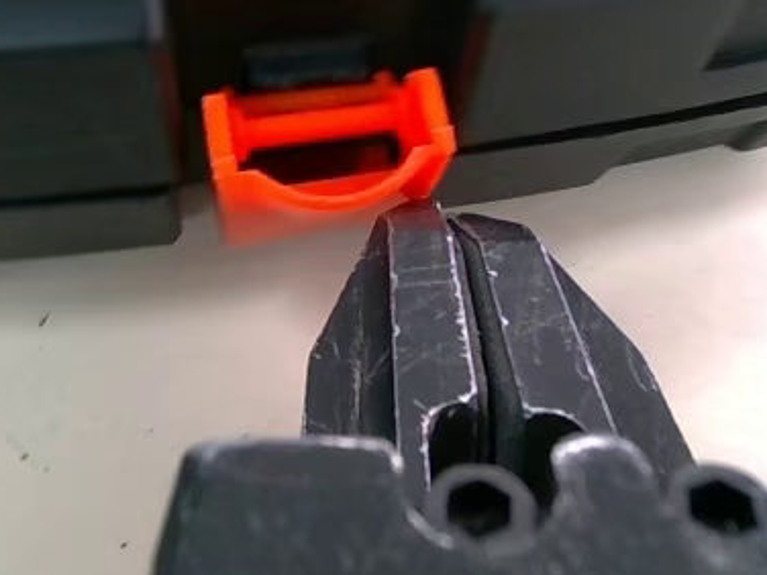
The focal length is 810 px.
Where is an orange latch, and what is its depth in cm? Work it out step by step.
Position in the image: (256, 125)
Endpoints: (211, 170), (452, 126)
Size in the image = sqrt((452 - 211)**2 + (170 - 126)**2) = 245 px
Real size ~ 2.8 cm
Depth = focal length * real size / size in the image = 810 * 2.8 / 245 = 9.3 cm
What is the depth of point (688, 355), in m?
0.138
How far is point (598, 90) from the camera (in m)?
0.110
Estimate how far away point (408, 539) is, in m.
0.046
